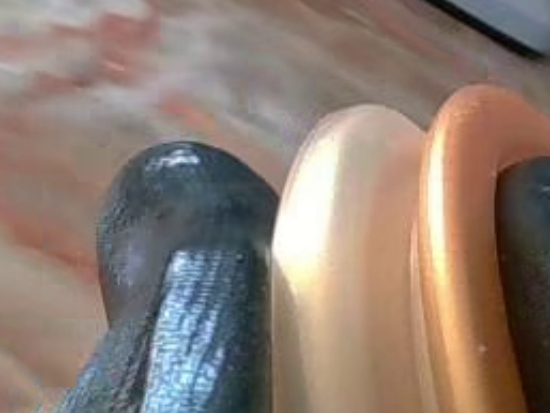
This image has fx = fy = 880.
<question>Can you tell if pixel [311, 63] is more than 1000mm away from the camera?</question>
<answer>No.</answer>
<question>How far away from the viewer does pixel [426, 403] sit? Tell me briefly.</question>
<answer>69mm or so.</answer>
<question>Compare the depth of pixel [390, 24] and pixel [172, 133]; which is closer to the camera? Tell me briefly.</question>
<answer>It looks like pixel [172, 133] is nearer.</answer>
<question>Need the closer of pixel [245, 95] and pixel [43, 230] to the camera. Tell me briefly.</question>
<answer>The closer one is pixel [43, 230].</answer>
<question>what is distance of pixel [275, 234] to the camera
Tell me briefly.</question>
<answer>It's 84mm away.</answer>
